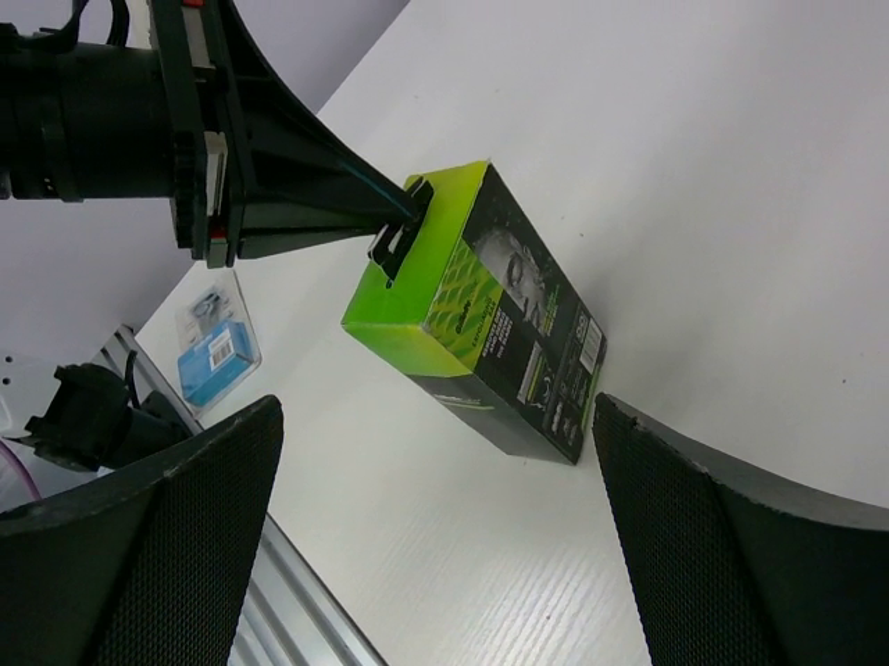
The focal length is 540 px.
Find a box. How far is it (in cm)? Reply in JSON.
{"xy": [479, 318], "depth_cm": 26.0}
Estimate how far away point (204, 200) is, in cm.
20.4
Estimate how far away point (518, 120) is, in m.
0.565
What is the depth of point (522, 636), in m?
0.322
